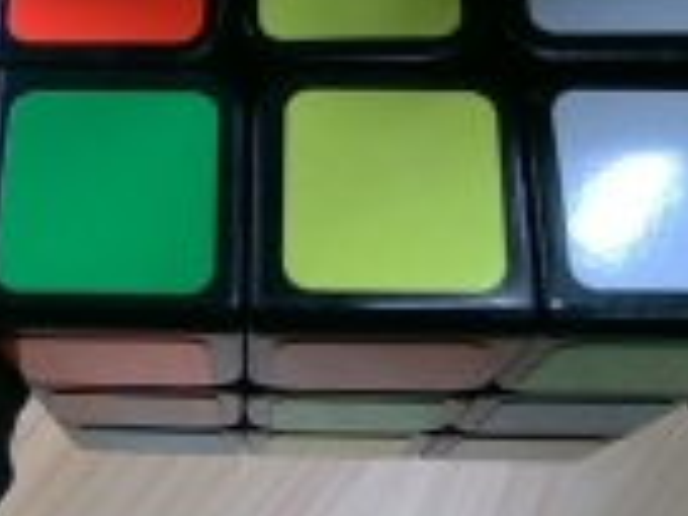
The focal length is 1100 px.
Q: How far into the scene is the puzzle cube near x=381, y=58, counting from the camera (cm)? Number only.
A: 8
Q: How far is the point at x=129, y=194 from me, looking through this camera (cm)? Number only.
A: 8
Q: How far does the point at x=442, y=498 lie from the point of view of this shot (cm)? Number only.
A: 25
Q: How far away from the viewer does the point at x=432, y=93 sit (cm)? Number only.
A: 8
